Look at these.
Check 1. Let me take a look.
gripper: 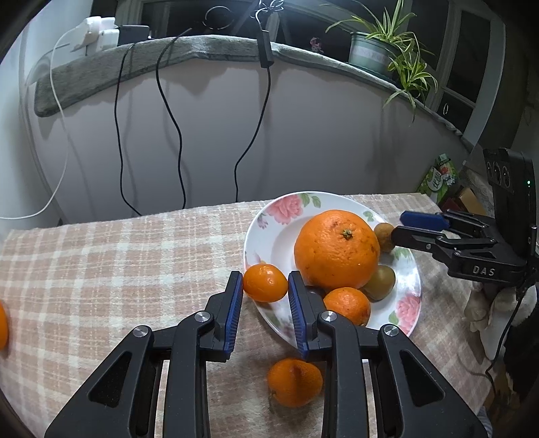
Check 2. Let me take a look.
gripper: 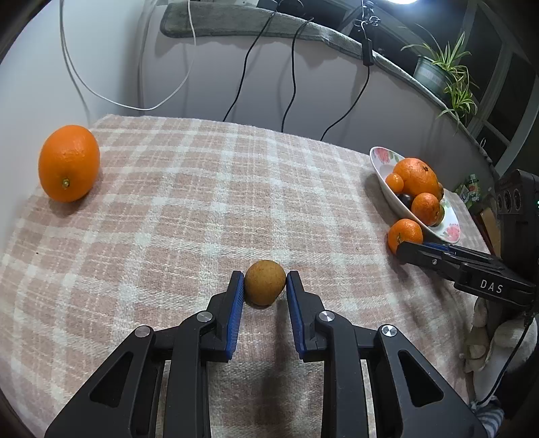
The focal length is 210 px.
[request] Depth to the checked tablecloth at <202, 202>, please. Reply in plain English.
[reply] The camera sees the checked tablecloth at <202, 202> at a depth of 15.7 centimetres.
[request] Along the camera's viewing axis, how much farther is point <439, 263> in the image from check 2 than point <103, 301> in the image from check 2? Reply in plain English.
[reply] Point <439, 263> in the image from check 2 sits deeper in the scene than point <103, 301> in the image from check 2, by 3.3 centimetres.
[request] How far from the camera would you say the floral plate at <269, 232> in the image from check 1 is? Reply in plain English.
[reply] The estimated depth of the floral plate at <269, 232> in the image from check 1 from the camera is 18.5 centimetres.
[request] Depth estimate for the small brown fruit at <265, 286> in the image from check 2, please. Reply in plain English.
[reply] Along the camera's viewing axis, the small brown fruit at <265, 286> in the image from check 2 is 10.8 centimetres out.
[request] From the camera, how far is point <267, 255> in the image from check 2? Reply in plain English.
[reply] Point <267, 255> in the image from check 2 appears at a camera distance of 14.2 centimetres.
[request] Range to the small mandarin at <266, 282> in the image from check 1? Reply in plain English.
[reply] The camera depth at the small mandarin at <266, 282> in the image from check 1 is 11.4 centimetres.
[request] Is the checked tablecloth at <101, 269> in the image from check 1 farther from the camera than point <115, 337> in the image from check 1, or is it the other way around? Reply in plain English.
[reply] As for the checked tablecloth at <101, 269> in the image from check 1 and point <115, 337> in the image from check 1, the farther away is the checked tablecloth at <101, 269> in the image from check 1.
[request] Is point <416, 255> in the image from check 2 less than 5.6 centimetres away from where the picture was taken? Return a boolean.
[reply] false
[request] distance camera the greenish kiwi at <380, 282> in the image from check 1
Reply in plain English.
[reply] The greenish kiwi at <380, 282> in the image from check 1 is at a depth of 15.7 centimetres.
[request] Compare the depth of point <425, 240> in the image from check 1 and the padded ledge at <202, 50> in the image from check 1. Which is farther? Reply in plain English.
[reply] When point <425, 240> in the image from check 1 and the padded ledge at <202, 50> in the image from check 1 are compared by camera distance, the farther is the padded ledge at <202, 50> in the image from check 1.
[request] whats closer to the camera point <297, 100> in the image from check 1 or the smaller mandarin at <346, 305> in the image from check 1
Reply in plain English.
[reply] Checking point <297, 100> in the image from check 1 against the smaller mandarin at <346, 305> in the image from check 1, the one with less depth is the smaller mandarin at <346, 305> in the image from check 1.
